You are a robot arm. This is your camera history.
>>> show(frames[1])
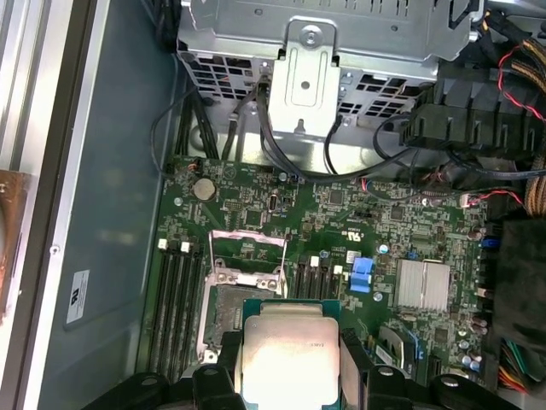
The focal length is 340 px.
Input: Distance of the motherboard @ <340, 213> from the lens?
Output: 12.4 inches
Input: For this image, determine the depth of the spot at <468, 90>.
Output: 9.6 inches
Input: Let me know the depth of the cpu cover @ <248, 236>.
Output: 12.4 inches
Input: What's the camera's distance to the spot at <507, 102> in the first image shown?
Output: 9.6 inches
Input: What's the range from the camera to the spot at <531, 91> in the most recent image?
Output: 9.4 inches
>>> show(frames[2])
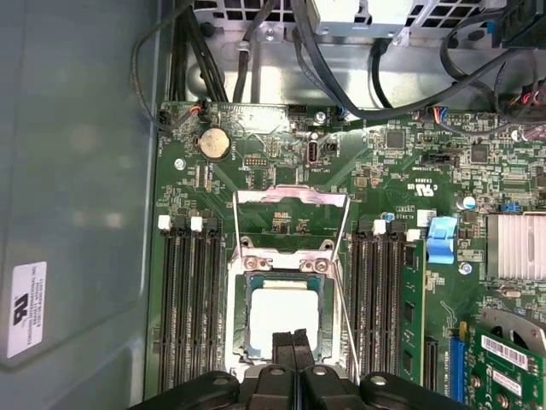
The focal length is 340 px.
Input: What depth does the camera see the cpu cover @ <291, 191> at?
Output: 8.8 inches
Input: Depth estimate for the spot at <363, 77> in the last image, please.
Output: 9.7 inches
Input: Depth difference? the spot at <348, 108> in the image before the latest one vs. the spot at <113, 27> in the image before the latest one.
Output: 5.2 inches
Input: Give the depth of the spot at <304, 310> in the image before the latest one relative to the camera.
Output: 6.3 inches
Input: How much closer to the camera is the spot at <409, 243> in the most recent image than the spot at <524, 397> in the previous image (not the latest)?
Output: 2.3 inches
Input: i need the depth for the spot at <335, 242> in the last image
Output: 8.8 inches
